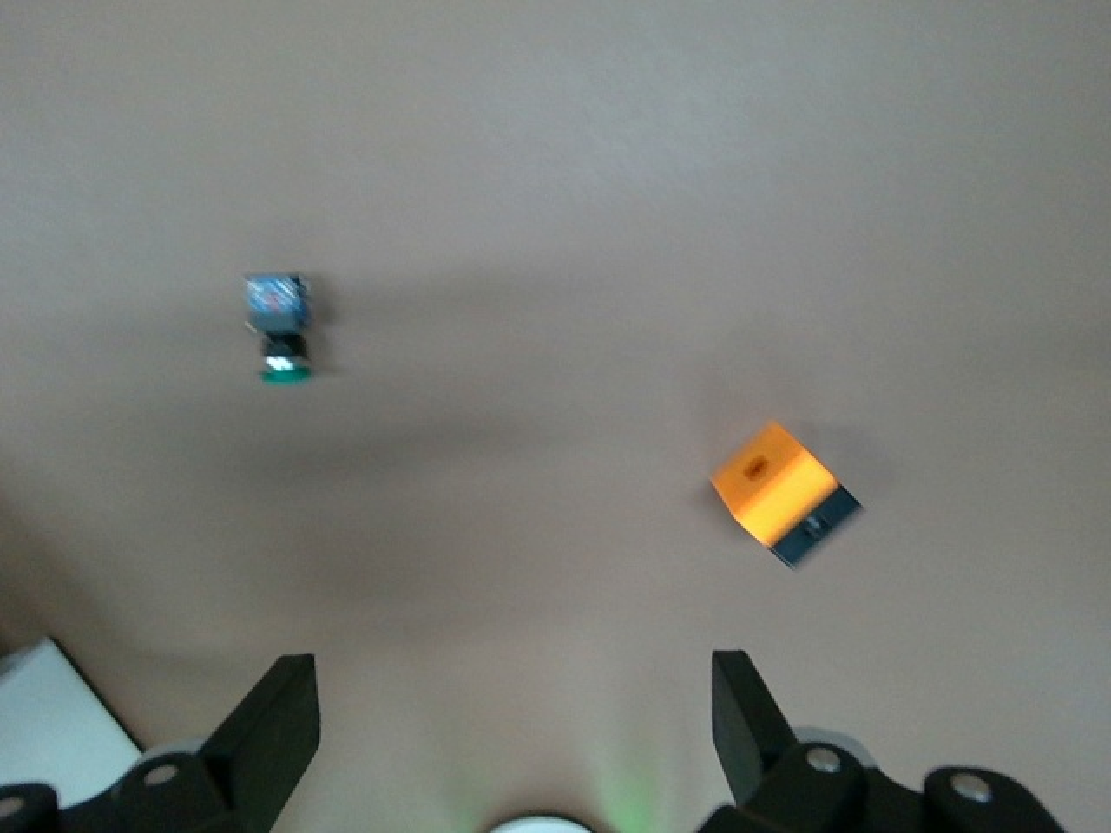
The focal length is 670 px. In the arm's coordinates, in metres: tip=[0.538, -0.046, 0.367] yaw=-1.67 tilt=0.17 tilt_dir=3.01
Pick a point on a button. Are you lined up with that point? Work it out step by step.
Button: pixel (278, 323)
Spot straight below the gripper: (542, 358)
Error right in the picture ≈ -0.188 m
Error up in the picture ≈ 0.035 m
Picture right, in the arm's axes = (cos(yaw), sin(yaw)) = (cos(-1.67), sin(-1.67)) = (-0.099, -0.995)
Picture up, in the arm's axes = (-sin(yaw), cos(yaw)) = (0.995, -0.099)
Move = error right × picture right + error up × picture up = -0.188 × (-0.099, -0.995) + 0.035 × (0.995, -0.099) = (0.053, 0.184) m
Target = tip + move = (0.538, -0.046) + (0.053, 0.184) = (0.591, 0.138) m
Distance to move = √(0.053² + 0.184²) = 0.191 m
Lined up (within 0.02 m)? 0.191 ≥ 0.02, so no
